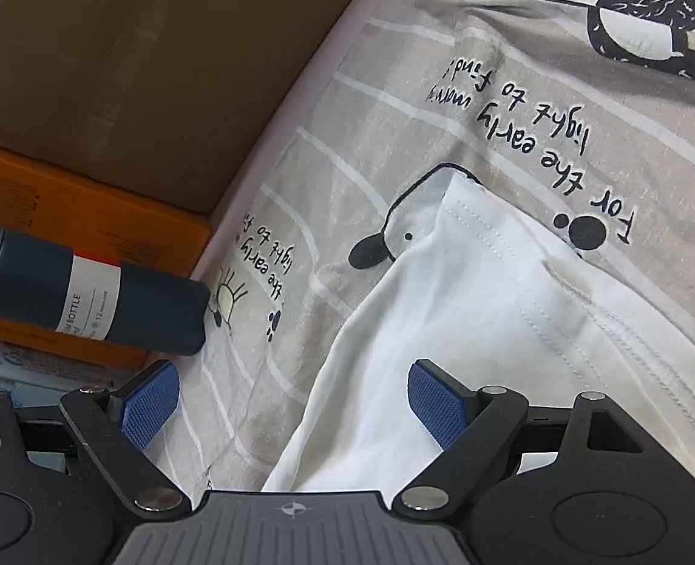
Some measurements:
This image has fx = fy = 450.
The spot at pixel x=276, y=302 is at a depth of 0.28 m.
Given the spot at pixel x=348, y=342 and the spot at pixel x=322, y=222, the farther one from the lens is the spot at pixel x=322, y=222.
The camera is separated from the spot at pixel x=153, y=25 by 0.26 m.
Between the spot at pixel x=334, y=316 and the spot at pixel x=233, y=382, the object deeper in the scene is the spot at pixel x=233, y=382.
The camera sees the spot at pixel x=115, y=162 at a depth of 0.32 m.
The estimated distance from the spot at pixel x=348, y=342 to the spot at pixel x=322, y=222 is 0.08 m.
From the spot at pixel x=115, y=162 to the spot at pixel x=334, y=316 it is 0.24 m.
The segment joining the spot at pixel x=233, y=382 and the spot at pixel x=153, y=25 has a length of 0.26 m.
